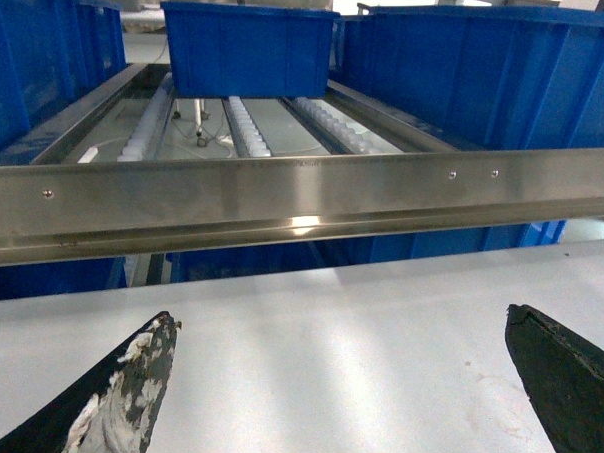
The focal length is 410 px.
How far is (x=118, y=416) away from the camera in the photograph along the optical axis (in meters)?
0.07

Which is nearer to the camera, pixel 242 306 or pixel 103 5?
pixel 242 306

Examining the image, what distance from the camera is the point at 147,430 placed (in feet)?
0.28

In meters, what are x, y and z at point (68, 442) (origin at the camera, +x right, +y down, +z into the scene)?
(-0.036, 0.033, 0.062)

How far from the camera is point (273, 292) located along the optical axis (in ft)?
1.62

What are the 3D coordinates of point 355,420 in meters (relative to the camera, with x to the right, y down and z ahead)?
(0.049, 0.179, 0.366)

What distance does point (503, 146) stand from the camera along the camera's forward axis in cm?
49.3

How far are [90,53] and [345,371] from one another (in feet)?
2.40

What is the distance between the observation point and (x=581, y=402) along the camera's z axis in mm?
78

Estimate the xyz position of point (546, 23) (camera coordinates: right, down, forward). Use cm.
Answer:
(25.9, -21.5, 42.2)

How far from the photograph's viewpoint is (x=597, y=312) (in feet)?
1.68

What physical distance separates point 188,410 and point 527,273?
48.0 centimetres

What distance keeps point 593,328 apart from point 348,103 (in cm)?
54.8

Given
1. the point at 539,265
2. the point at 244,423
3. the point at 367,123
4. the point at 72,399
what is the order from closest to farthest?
the point at 72,399, the point at 244,423, the point at 539,265, the point at 367,123

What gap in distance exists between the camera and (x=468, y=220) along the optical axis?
19.62 inches

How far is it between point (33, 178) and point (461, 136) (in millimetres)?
508

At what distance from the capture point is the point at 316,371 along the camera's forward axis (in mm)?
406

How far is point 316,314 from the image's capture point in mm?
470

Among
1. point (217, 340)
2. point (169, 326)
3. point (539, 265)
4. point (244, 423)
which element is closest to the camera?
point (169, 326)

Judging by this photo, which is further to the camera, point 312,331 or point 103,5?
point 103,5

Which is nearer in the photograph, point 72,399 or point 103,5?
point 72,399

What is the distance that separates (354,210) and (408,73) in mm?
375
